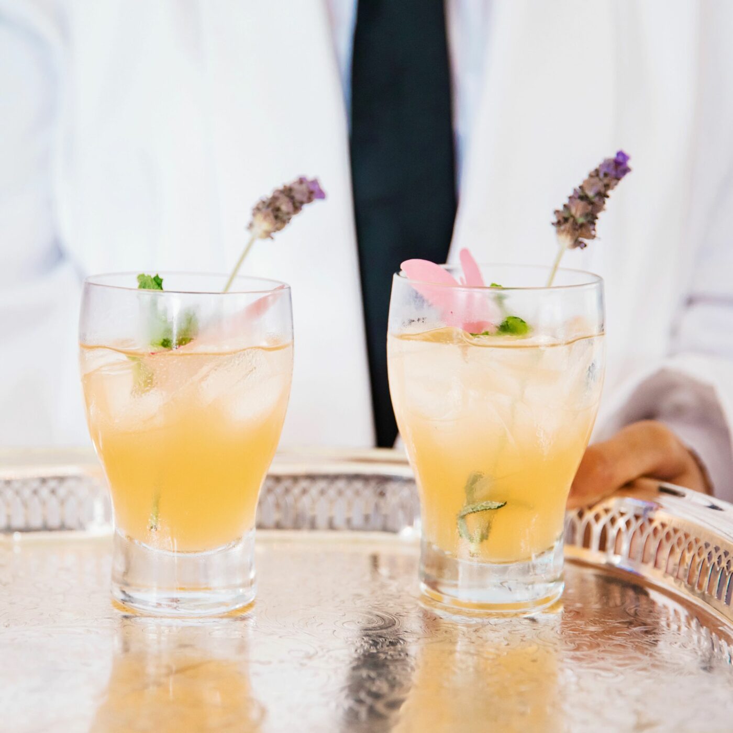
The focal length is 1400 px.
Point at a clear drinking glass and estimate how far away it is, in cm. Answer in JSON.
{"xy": [496, 426], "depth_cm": 44.2}
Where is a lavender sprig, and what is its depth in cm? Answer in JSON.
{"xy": [587, 206], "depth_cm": 43.1}
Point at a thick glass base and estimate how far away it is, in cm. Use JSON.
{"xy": [182, 577], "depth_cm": 44.7}
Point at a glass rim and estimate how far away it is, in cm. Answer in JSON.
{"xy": [190, 274], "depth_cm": 47.0}
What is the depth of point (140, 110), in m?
0.690
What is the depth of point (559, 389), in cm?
44.2
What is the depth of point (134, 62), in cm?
69.3
